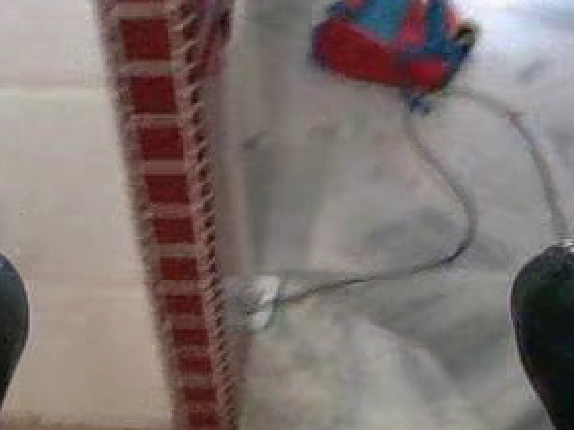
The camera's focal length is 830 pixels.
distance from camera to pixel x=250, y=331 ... 1100 millimeters.
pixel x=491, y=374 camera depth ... 1053 millimeters.
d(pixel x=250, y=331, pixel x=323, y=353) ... 101 millimeters.
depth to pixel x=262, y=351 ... 1086 millimeters.
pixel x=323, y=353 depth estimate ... 1082 millimeters.
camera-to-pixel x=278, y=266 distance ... 1202 millimeters.
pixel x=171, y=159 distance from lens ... 699 millimeters.
